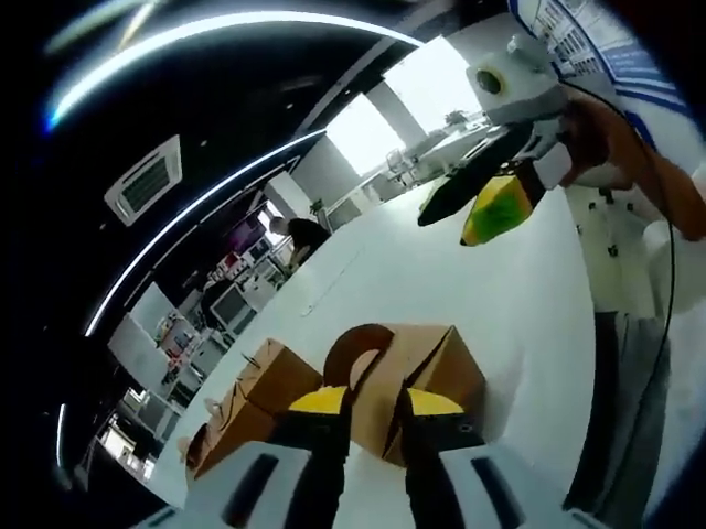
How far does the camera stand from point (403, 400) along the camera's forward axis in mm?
107

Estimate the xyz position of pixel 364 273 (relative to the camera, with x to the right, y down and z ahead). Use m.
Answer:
(-0.013, -0.025, 0.560)

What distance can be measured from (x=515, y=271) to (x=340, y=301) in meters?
0.376

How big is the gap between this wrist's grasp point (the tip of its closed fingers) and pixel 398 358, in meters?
0.033

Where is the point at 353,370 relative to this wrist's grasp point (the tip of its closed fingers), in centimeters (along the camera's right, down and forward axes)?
(-0.9, 1.0, 3.1)

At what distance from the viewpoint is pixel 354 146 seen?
4452 mm

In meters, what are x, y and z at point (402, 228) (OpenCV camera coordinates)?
(0.091, -0.158, 0.644)

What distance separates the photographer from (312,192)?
5466 mm

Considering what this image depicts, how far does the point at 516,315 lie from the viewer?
8.11 inches

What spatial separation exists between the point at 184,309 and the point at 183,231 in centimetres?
178.3

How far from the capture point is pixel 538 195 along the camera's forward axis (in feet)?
0.367

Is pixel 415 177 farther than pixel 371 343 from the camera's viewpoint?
Yes

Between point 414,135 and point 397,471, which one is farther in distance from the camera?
point 414,135

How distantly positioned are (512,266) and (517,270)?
0.046 feet

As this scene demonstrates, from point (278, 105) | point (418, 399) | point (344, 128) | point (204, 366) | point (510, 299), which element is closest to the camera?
point (418, 399)

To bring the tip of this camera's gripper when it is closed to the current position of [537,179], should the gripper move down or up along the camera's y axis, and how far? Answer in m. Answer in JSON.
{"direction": "up", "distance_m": 0.118}

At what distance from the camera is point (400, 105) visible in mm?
3516

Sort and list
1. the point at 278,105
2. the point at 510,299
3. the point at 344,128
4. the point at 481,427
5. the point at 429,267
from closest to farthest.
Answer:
the point at 481,427 → the point at 510,299 → the point at 429,267 → the point at 278,105 → the point at 344,128

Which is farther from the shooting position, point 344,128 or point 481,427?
point 344,128

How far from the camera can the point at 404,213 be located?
2.475 feet

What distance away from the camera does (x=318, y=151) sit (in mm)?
4706

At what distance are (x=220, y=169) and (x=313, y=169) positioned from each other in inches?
98.39

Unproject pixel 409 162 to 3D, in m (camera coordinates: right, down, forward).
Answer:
(0.794, -2.423, 4.134)

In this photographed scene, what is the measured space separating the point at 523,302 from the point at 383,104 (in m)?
4.987

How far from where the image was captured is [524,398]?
14.0 cm

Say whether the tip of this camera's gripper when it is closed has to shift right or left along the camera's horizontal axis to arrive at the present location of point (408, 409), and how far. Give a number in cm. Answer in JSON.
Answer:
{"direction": "right", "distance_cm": 2.0}

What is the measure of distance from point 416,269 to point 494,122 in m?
0.290
